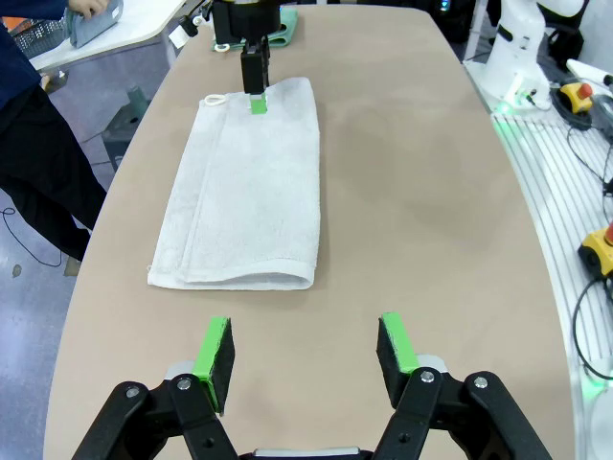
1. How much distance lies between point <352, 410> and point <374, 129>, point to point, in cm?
38.0 centimeters
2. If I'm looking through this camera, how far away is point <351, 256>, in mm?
384 millimeters
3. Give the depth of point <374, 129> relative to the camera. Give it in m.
0.492 meters
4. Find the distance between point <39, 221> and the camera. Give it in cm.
94.4 centimeters
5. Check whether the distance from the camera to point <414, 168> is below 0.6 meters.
yes
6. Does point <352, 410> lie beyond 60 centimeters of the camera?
no
